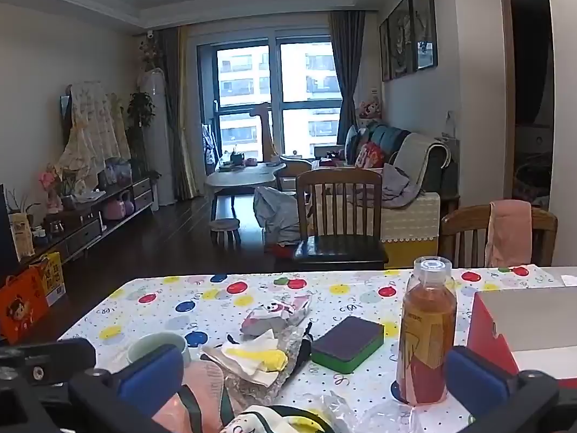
Would a 0.03 m slot accommodate the juice bottle widthwise?
Answer: no
depth from camera for the red box located at (575, 334)
Give it in m.
Answer: 0.52 m
Range to the juice bottle? Give it in m.
Answer: 0.42 m
